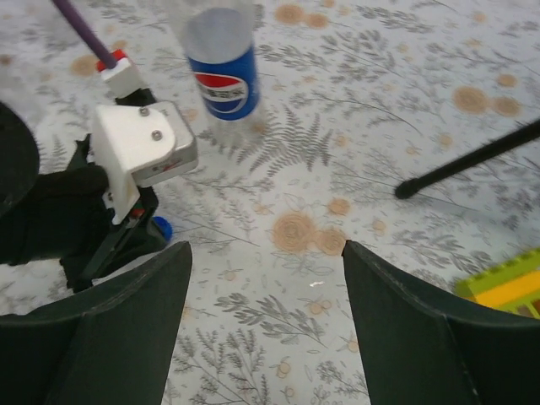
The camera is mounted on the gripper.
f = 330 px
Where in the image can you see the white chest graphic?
No white chest graphic in view, so I can't say.
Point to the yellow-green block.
[504, 286]
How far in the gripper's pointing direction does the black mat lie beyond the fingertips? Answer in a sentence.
This image doesn't seem to have a black mat in it.
